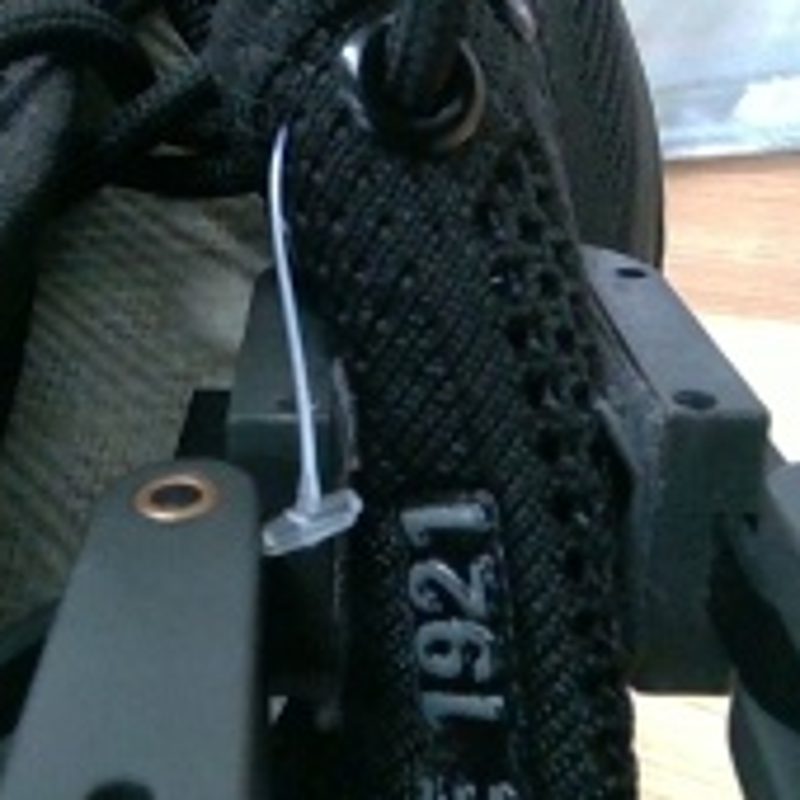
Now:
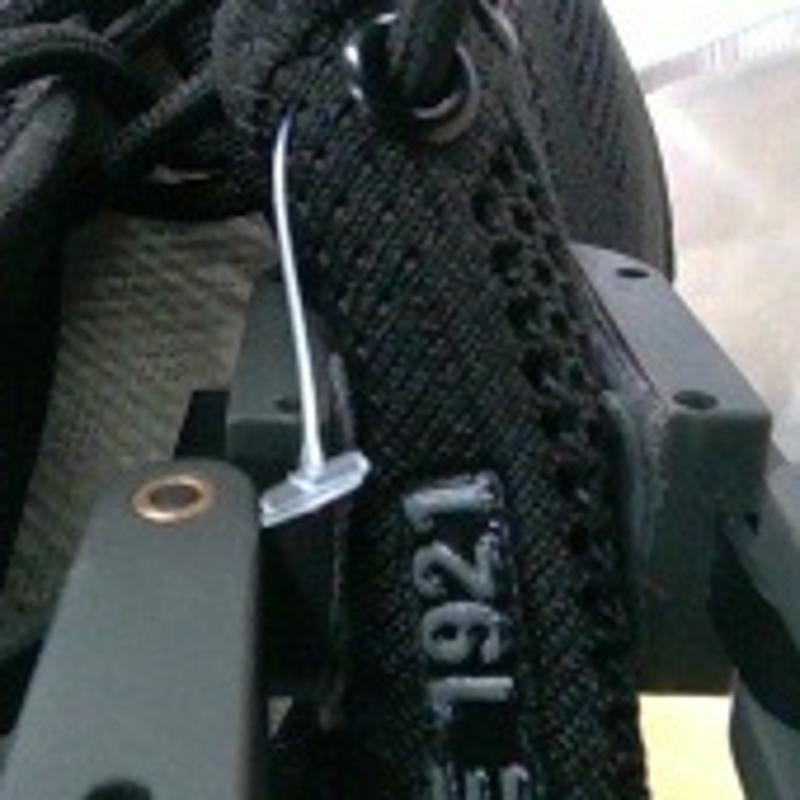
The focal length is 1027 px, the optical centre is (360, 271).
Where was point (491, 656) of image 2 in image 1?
moved
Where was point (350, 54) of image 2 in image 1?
moved
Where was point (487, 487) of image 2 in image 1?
moved
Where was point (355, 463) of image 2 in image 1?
moved
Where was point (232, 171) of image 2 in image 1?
moved
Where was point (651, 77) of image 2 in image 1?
out of view
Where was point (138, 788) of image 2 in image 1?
on the gripper
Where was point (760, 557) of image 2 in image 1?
on the gripper
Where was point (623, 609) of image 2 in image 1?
on the gripper
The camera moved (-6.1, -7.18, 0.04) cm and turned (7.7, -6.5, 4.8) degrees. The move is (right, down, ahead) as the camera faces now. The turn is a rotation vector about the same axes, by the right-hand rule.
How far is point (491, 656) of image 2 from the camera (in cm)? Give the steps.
Same point in image 1: it moved, so can't triangulate
Depth by eye ≈ 7.7 cm
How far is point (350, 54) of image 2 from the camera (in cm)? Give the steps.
Same point in image 1: it moved, so can't triangulate
Depth by eye ≈ 8.6 cm
